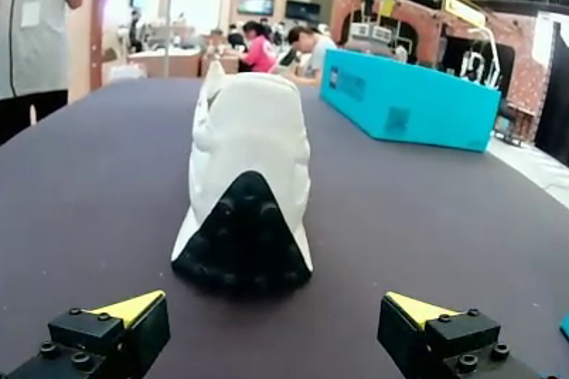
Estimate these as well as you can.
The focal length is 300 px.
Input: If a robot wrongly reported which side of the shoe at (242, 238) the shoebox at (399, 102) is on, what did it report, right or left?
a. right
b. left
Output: b. left
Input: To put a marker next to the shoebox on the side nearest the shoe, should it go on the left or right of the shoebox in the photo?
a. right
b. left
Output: b. left
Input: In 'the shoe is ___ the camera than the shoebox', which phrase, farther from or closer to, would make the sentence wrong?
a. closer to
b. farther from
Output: b. farther from
